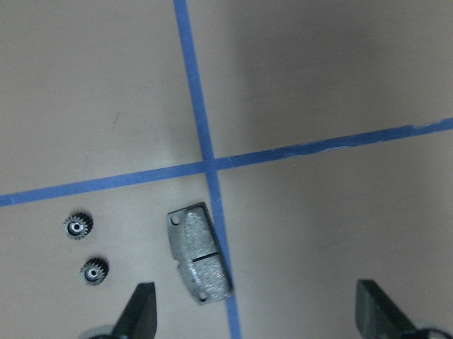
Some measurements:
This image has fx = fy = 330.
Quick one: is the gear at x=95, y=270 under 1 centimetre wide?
nope
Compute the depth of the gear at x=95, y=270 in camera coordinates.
Its depth is about 28.2 centimetres.
